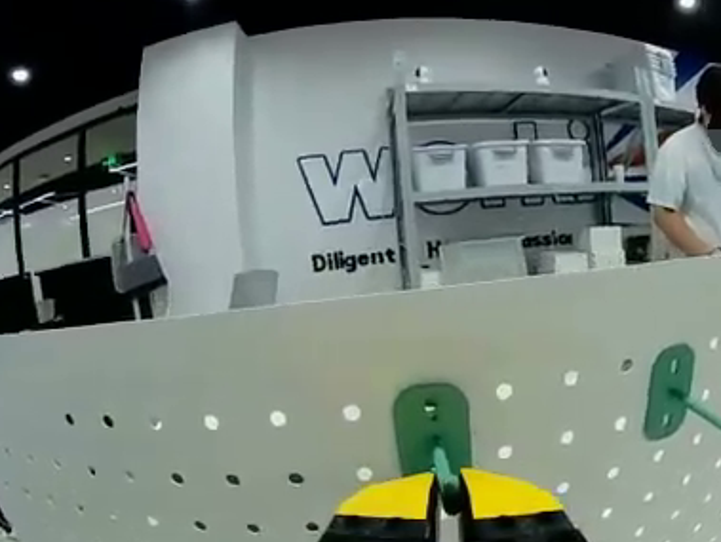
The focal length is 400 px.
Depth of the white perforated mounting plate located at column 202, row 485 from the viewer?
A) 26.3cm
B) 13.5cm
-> B
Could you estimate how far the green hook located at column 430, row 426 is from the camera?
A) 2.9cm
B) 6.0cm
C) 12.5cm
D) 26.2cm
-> C
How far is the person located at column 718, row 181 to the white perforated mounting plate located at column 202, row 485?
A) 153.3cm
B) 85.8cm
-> A
